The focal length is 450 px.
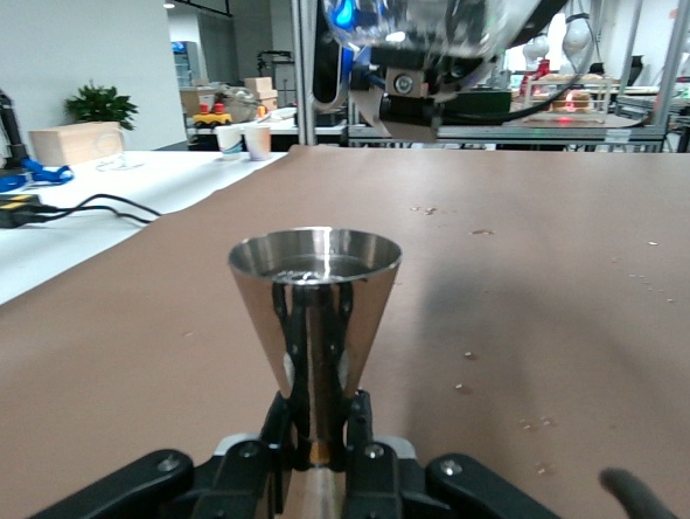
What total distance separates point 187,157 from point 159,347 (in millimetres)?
1040

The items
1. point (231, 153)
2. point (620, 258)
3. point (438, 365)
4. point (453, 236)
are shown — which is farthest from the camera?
point (231, 153)

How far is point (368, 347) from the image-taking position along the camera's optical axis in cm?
11.9

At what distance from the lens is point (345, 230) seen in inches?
5.31

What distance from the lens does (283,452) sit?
0.130m

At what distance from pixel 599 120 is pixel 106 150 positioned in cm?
178.1

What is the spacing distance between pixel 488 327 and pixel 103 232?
567 millimetres

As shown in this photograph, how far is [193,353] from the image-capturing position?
35.3 centimetres

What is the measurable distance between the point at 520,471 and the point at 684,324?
0.240 meters

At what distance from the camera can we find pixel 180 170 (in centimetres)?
110.1

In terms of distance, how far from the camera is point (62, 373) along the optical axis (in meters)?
0.333

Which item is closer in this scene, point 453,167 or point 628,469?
point 628,469

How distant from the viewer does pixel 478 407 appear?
287 mm

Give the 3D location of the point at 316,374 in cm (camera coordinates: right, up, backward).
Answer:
(-0.7, -2.9, -11.3)

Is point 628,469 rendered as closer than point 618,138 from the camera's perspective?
Yes

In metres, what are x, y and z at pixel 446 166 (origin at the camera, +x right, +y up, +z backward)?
(0.232, 0.212, -1.031)

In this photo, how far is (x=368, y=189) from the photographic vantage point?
2.732ft

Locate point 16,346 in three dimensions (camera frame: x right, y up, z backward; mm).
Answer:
(-268, -71, -369)

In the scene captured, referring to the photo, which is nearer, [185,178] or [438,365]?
[438,365]

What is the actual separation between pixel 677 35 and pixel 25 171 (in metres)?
1.991

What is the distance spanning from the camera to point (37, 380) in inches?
12.77

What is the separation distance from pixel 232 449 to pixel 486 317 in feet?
1.030

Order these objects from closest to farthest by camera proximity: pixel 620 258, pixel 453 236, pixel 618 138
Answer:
1. pixel 620 258
2. pixel 453 236
3. pixel 618 138
